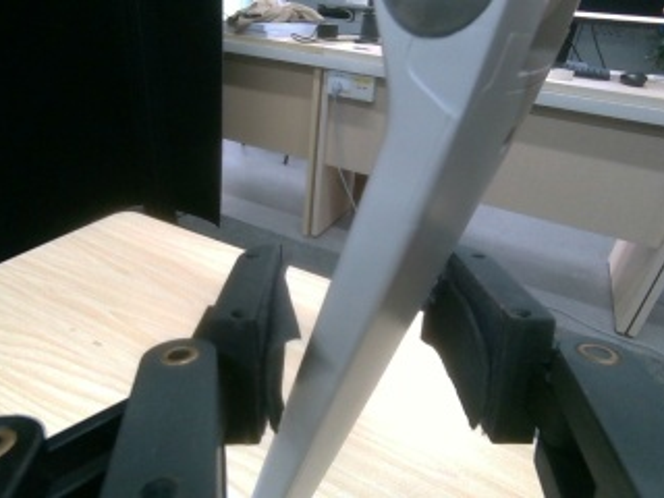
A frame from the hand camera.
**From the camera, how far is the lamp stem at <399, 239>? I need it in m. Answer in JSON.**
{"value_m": 0.06}

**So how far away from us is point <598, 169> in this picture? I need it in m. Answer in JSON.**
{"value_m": 1.35}

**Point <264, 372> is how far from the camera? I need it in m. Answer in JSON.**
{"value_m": 0.08}

